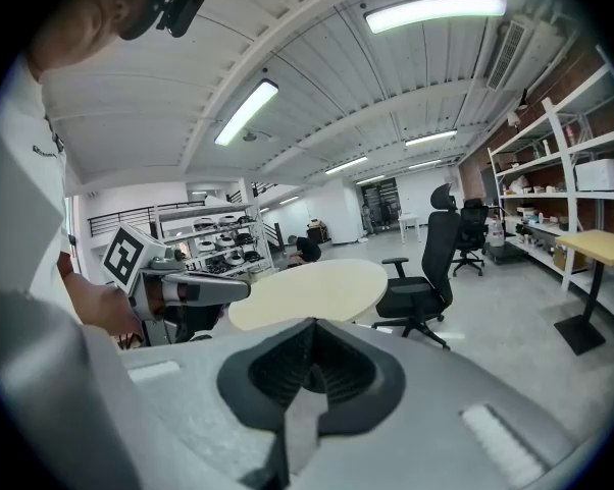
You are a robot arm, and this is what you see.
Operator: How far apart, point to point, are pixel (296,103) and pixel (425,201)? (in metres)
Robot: 5.47 m
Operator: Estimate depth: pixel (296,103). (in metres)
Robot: 1.69 m
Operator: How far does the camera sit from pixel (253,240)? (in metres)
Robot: 2.95 m
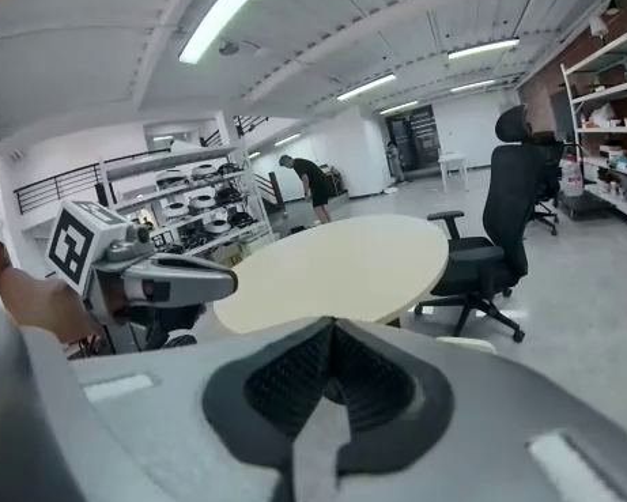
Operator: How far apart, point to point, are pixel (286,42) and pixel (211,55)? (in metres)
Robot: 0.93 m
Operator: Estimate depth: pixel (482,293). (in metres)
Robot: 0.72 m
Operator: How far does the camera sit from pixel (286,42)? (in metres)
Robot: 1.76 m
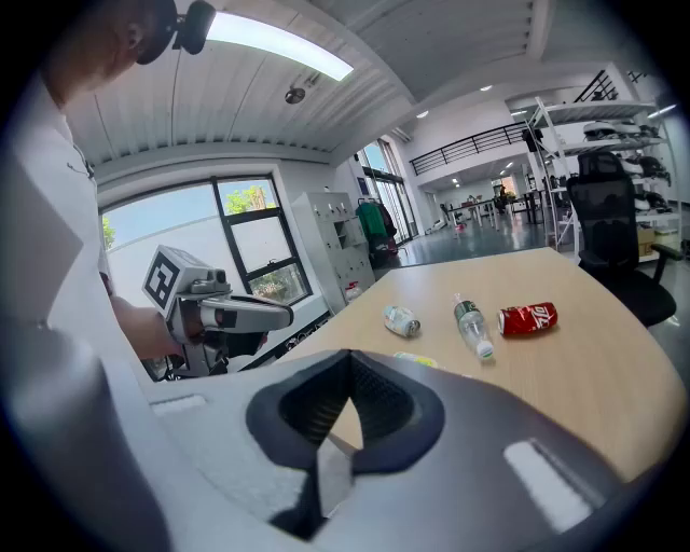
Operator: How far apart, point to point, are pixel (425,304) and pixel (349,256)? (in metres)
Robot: 2.14 m
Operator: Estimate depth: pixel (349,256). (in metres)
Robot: 2.70 m
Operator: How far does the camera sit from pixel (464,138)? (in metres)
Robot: 4.24 m
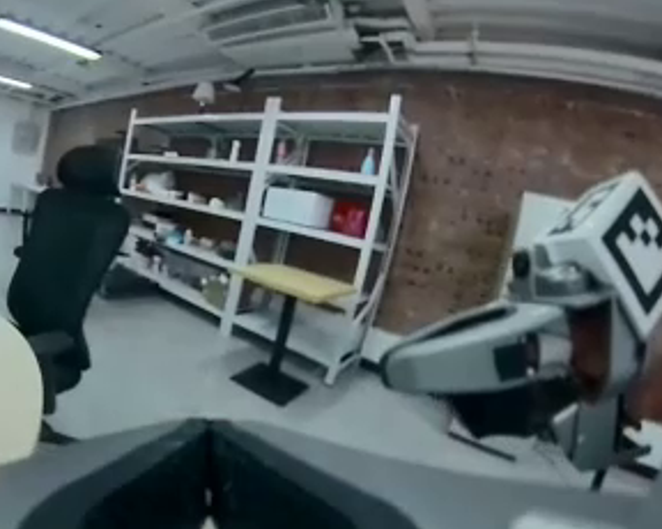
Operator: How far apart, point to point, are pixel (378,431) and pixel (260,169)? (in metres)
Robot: 1.95 m
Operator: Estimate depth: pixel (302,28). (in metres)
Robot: 2.44 m
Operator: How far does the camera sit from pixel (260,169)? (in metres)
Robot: 2.55 m
